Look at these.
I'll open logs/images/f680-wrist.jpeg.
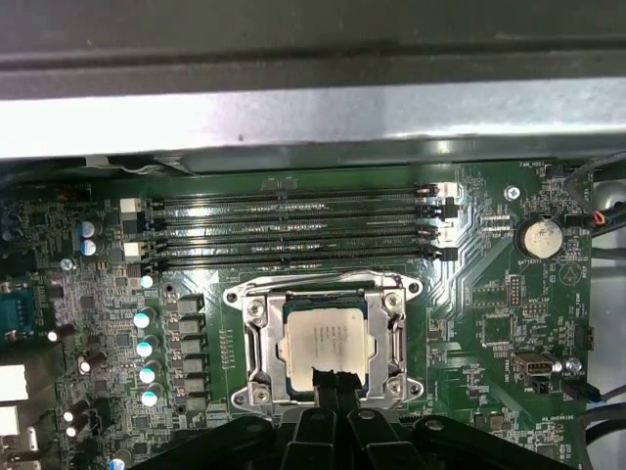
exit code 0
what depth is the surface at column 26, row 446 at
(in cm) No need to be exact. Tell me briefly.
Somewhere near 19 centimetres.
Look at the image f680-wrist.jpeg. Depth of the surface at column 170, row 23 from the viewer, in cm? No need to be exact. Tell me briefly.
Somewhere near 4 centimetres.
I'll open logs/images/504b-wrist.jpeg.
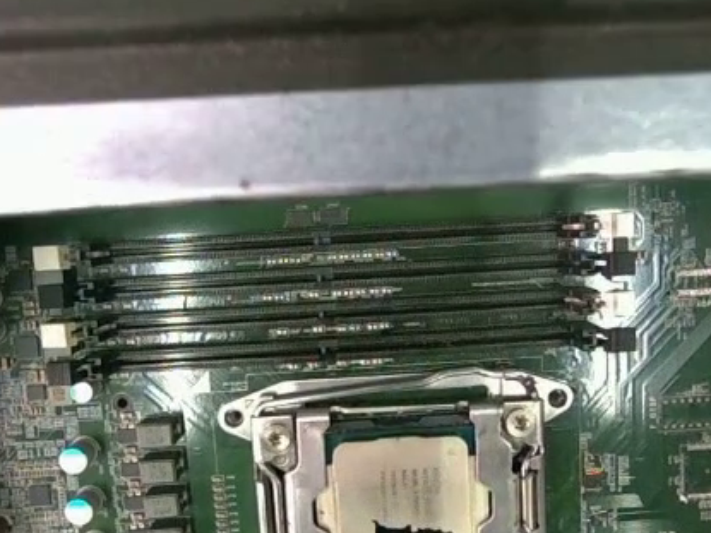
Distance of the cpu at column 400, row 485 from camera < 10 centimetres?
no
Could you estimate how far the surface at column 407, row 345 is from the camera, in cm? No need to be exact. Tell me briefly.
Roughly 19 centimetres from the viewpoint.
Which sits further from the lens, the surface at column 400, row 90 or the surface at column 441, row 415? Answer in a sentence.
The surface at column 441, row 415 is further.
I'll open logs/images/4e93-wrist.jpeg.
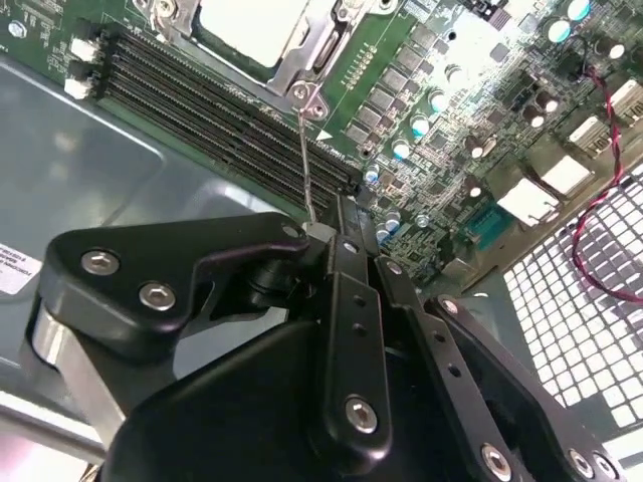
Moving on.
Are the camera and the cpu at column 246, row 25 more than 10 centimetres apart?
yes
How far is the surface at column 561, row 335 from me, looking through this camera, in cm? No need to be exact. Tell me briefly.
Roughly 15 centimetres.
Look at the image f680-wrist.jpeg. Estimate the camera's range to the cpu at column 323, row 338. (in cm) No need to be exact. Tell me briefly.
20 centimetres, roughly.
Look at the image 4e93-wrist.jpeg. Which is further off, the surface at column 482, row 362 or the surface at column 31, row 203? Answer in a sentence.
It would be the surface at column 31, row 203.
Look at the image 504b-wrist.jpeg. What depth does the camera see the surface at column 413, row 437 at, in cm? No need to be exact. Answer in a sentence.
I'd say 19 centimetres.
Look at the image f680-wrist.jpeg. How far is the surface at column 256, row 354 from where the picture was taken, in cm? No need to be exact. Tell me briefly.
20 centimetres from the camera.
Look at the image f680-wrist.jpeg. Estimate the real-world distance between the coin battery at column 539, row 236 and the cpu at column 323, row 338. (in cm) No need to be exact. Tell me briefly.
12 centimetres
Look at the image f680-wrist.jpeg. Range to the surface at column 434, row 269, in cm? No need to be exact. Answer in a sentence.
The depth is 20 centimetres.
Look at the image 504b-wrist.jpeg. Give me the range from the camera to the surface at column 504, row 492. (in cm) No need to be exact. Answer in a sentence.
The camera is 19 centimetres from the surface at column 504, row 492.
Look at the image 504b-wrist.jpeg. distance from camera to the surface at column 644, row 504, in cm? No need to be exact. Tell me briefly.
20 centimetres from the camera.
